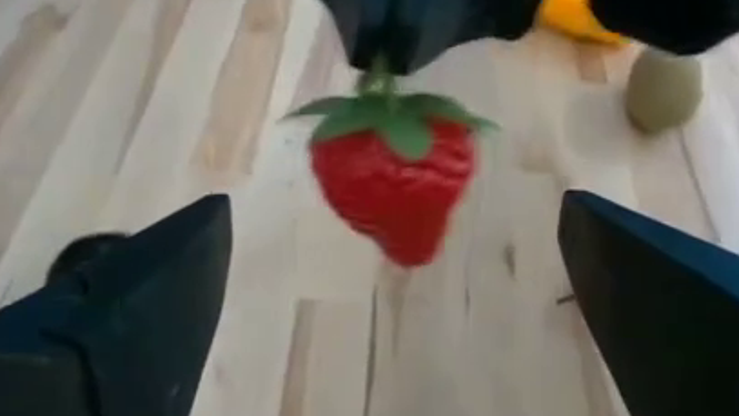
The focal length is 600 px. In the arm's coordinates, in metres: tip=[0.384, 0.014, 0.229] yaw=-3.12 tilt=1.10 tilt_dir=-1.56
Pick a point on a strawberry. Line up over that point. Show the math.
Strawberry: at (394, 178)
Going straight down, the gripper lands at: (410, 232)
Offset right in the image ≈ -0.003 m
Offset up in the image ≈ 0.007 m
Image right, in the arm's axes = (cos(yaw), sin(yaw)) = (cos(-3.12), sin(-3.12)) = (-1.000, -0.022)
Image up, in the arm's axes = (-sin(yaw), cos(yaw)) = (0.022, -1.000)
Move = offset right × image right + offset up × image up = -0.003 × (-1.000, -0.022) + 0.007 × (0.022, -1.000) = (0.003, -0.007) m
Goal = tip + move = (0.384, 0.014) + (0.003, -0.007) = (0.387, 0.007) m
Distance to move = √(0.003² + (-0.007)²) = 0.008 m
Lined up before moving (within 0.02 m)? 0.008 < 0.02, so yes
